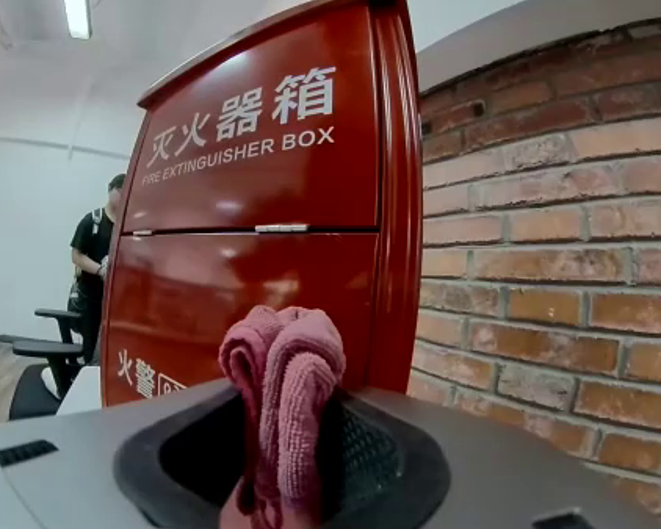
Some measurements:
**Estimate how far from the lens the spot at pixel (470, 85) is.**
39.0 centimeters.

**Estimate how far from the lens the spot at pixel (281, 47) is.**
15.6 centimeters.

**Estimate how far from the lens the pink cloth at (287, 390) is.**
8.0 centimeters.

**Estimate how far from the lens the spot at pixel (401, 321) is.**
11.5 centimeters.

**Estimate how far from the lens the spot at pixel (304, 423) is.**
7.8 centimeters.

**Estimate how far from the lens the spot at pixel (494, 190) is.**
36.7 centimeters.

